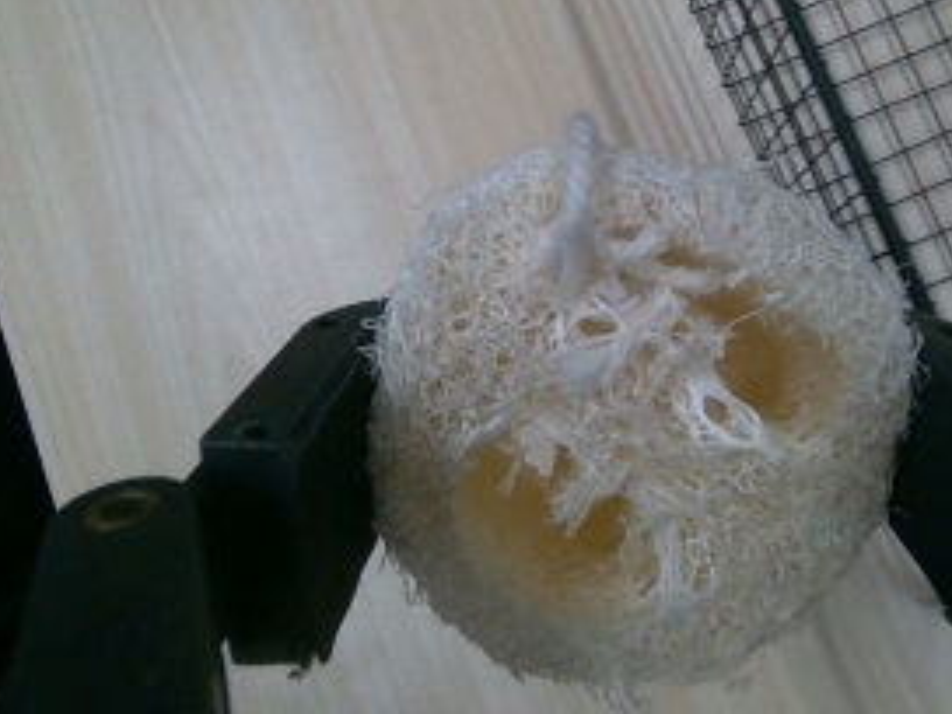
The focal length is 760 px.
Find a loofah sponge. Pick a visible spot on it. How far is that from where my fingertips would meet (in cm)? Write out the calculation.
Where the fingertips would meet: at (611, 338), depth ≈ 11.2 cm
Loofah sponge: at (642, 355), depth ≈ 6.9 cm
Ahead = object depth − fingertip depth = 6.9 − 11.2 = -4.3 cm
Right of the fingertips ≈ -0.1 cm
Down from the fingertips ≈ -0.1 cm
Distance = √(ahead² + right² + down²) = √((-4.3)² + (-0.1)² + (-0.1)²) = 4.3 cm
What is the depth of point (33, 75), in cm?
25.4
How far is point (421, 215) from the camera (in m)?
0.238
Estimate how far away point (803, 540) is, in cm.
7.2
